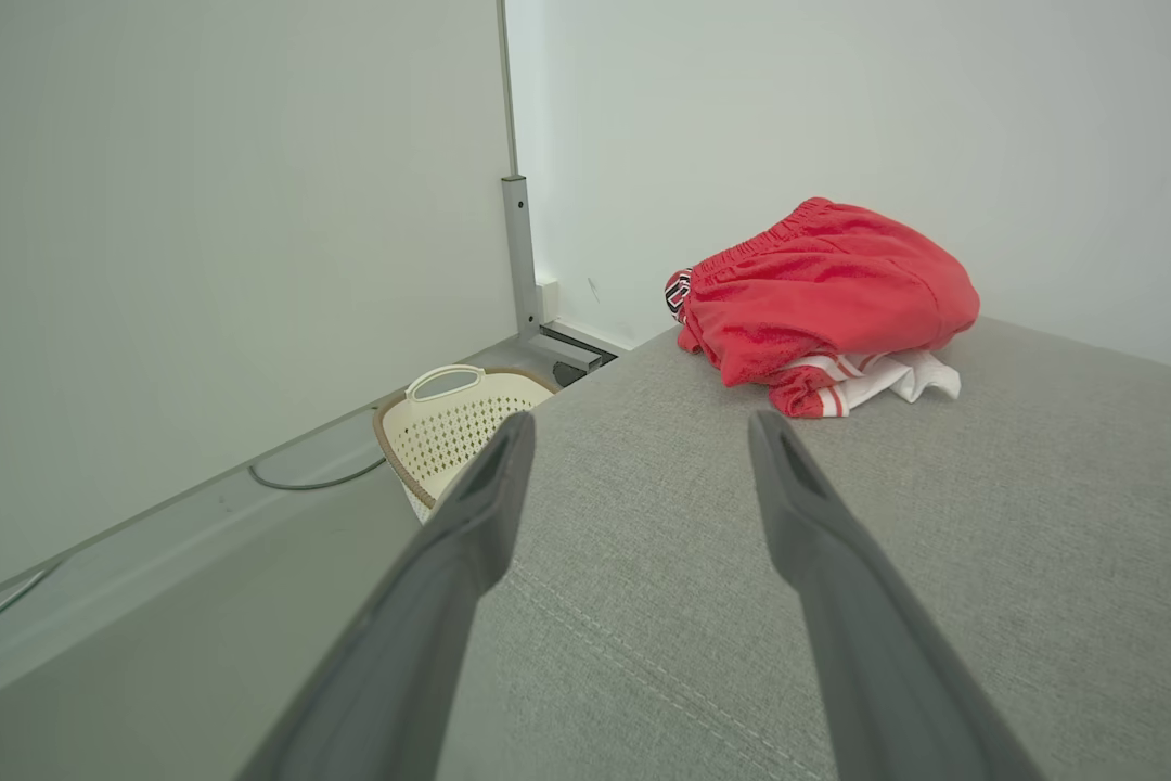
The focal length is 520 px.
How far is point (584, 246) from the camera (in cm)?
102.0
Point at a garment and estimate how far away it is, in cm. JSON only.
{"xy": [823, 299], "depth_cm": 33.0}
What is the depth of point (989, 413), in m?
0.336
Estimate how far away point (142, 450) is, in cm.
59.8
